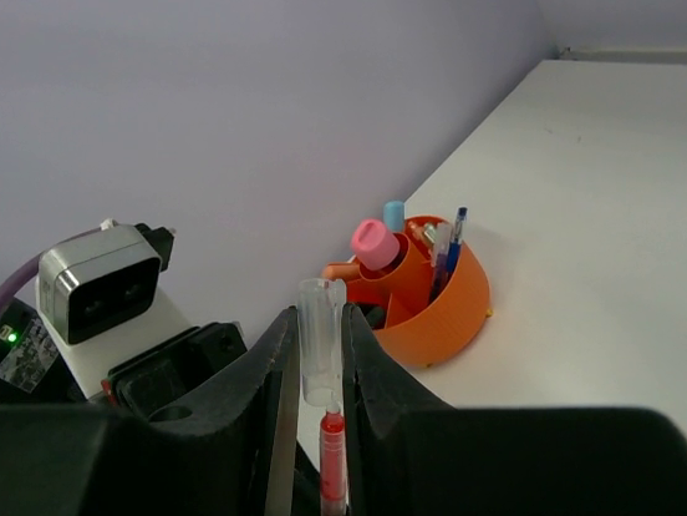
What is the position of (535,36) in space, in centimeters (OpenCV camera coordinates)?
(30.3, -34.8, 76.9)

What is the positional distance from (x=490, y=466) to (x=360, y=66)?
699 millimetres

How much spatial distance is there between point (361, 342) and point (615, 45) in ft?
2.52

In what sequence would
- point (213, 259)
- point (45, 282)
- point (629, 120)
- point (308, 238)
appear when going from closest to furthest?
point (45, 282) < point (629, 120) < point (213, 259) < point (308, 238)

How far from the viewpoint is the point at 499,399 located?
46.1 cm

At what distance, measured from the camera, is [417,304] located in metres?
0.50

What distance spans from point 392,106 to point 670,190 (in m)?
0.37

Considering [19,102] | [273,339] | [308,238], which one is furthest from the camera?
[308,238]

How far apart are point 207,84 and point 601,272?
1.618ft

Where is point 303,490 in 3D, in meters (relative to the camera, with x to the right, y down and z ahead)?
(-0.017, 0.095, 0.201)

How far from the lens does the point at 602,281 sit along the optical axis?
47.1 centimetres

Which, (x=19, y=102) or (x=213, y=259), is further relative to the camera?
(x=213, y=259)

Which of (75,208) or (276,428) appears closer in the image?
(276,428)

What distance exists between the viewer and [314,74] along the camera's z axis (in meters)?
0.65

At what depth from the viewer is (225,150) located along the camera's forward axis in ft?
2.10

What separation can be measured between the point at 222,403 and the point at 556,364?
433 millimetres

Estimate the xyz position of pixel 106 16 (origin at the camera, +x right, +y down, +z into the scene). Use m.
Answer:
(-0.261, -0.265, 0.533)

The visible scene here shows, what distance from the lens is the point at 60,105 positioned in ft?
1.78

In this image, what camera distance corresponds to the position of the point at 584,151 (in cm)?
59.4

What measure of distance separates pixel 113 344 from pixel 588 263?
1.462ft

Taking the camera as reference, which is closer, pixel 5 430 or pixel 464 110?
pixel 5 430

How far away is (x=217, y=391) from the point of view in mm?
85

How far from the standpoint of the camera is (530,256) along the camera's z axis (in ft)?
1.78
